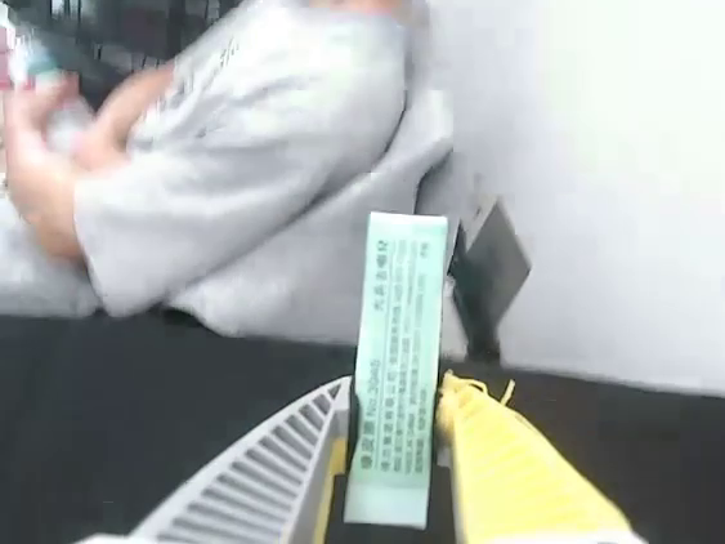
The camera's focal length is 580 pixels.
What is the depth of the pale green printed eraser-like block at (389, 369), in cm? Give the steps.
True span ≈ 1.6 cm
Opposite edges: (356, 367), (437, 373)
Span in pixels = √((437 - 356)² + (373 - 367)²) = 81 px
Distance = focal length × true span / span in pixels = 580 × 1.6 / 81 = 11.5 cm
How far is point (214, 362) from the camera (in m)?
0.492
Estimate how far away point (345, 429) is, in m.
0.114
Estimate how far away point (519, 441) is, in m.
0.097
